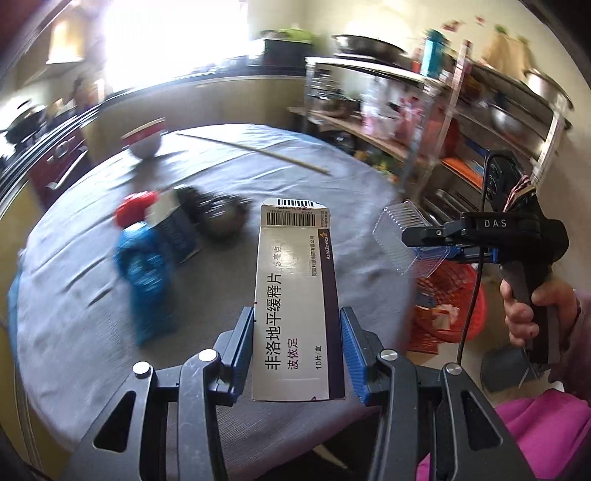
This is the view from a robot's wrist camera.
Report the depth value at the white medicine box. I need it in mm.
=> 116mm.
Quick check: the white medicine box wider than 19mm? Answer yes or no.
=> Yes.
